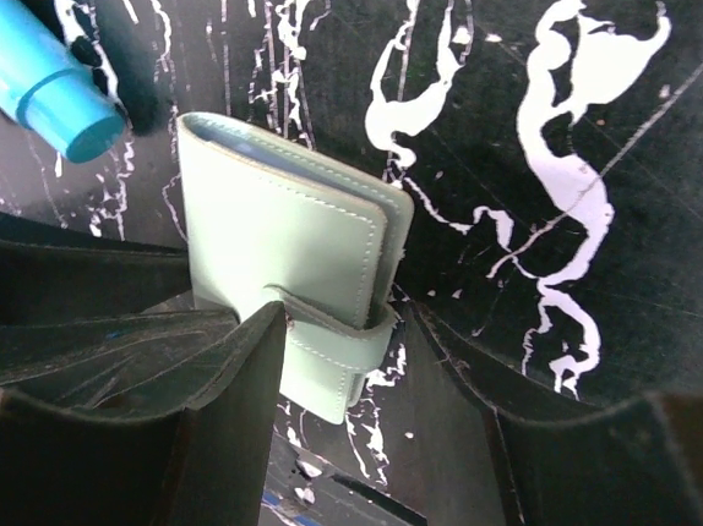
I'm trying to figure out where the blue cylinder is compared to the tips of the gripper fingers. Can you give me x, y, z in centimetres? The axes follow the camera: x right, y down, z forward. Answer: (-11.2, -8.5, 1.0)
